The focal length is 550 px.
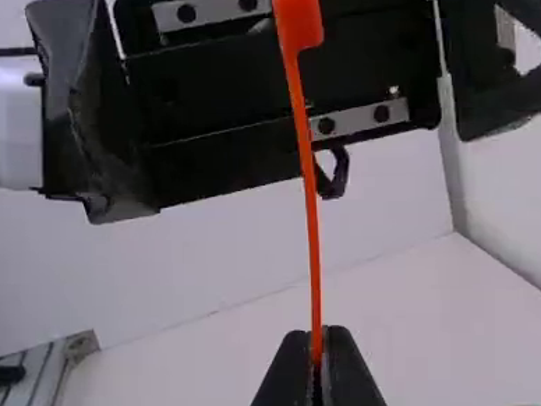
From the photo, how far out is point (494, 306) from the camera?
733mm

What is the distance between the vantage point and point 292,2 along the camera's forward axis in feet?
0.24

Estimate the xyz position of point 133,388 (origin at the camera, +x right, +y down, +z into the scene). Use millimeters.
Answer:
(-185, 250, 781)

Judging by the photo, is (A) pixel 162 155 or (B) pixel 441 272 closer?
(A) pixel 162 155

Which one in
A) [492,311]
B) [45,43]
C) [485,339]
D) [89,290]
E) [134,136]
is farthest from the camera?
[89,290]

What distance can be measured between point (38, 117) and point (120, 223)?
61.8cm

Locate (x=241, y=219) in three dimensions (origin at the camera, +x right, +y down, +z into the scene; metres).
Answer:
(-0.044, 0.025, 0.878)

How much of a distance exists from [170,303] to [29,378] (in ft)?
0.71

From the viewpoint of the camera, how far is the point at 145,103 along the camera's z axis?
0.18 metres

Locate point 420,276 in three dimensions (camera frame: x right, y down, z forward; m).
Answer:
(0.234, 0.115, 0.849)

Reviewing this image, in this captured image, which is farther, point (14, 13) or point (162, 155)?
point (14, 13)

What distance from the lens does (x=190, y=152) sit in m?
0.17

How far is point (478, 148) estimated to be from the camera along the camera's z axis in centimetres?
83.6

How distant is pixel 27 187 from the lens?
0.850 feet

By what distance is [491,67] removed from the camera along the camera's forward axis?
0.16 meters

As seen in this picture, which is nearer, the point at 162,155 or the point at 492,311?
the point at 162,155

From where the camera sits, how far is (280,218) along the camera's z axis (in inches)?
34.99

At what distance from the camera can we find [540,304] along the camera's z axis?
0.71m

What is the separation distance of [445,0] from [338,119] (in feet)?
0.17

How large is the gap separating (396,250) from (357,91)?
79.2 cm

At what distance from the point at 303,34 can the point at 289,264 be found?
2.793 ft

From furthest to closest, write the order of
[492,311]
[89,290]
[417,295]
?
[89,290] > [417,295] > [492,311]

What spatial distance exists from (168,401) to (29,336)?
0.28 m
